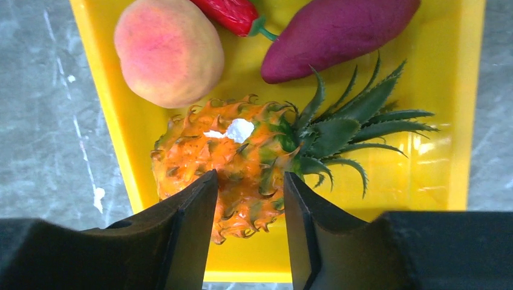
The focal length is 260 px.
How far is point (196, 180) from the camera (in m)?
0.124
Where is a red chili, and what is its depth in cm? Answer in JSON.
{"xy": [234, 13], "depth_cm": 18.8}
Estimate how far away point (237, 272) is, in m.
0.218
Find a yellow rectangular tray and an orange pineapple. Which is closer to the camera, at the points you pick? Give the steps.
Yellow rectangular tray: pixel (417, 182), depth ≈ 22.0 cm
Orange pineapple: pixel (238, 138), depth ≈ 14.9 cm
Compare the depths: 14.9 < 22.0
Closer: orange pineapple
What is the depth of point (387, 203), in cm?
24.4
